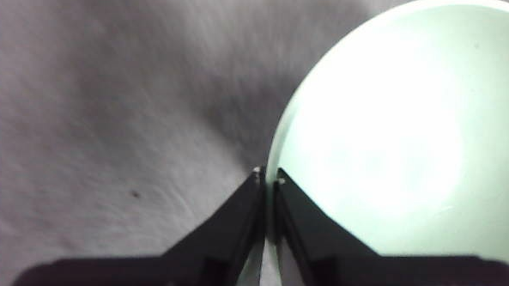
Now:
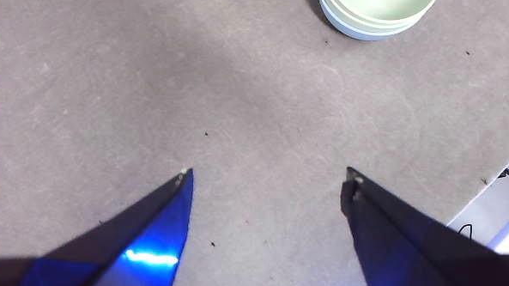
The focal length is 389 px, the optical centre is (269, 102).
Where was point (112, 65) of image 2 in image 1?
out of view
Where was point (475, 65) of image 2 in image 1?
out of view
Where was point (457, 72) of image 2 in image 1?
out of view
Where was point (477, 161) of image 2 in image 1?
out of view
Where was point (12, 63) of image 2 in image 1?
out of view
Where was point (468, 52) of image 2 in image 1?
out of view
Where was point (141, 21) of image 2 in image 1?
out of view
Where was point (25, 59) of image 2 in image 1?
out of view
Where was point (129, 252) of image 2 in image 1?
moved
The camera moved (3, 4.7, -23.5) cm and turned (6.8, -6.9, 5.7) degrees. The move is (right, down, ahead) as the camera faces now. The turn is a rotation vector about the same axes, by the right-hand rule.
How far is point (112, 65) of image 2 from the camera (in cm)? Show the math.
Same point in image 1: out of view, so can't triangulate
Depth by eye ≈ 48.1 cm
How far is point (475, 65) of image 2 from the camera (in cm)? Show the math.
Same point in image 1: out of view, so can't triangulate
Depth by eye ≈ 50.6 cm
